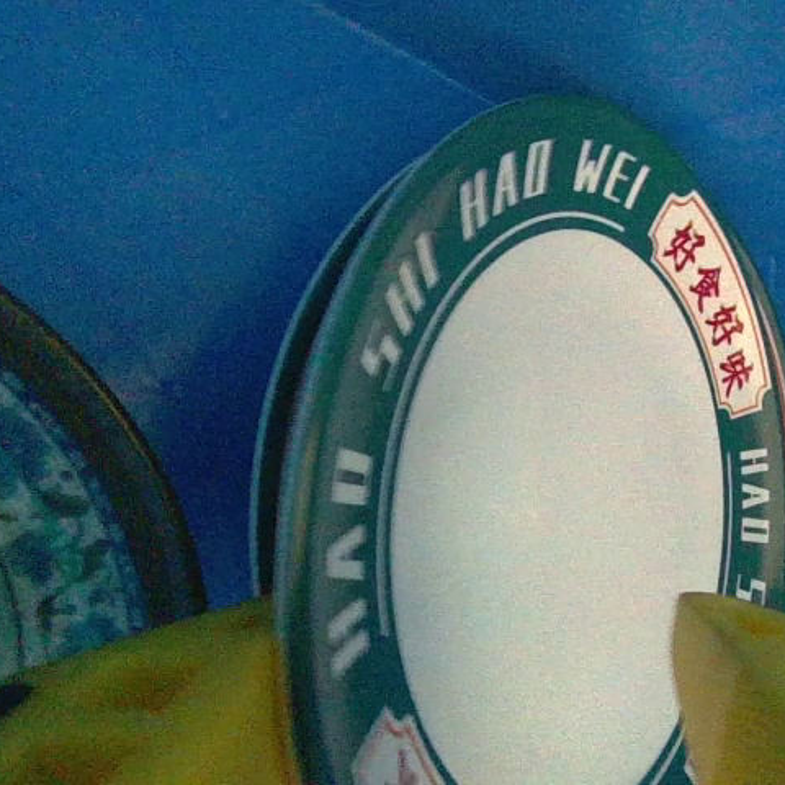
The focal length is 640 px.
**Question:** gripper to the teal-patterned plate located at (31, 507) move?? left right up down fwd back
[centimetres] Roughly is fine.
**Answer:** left 7, up 2, forward 1

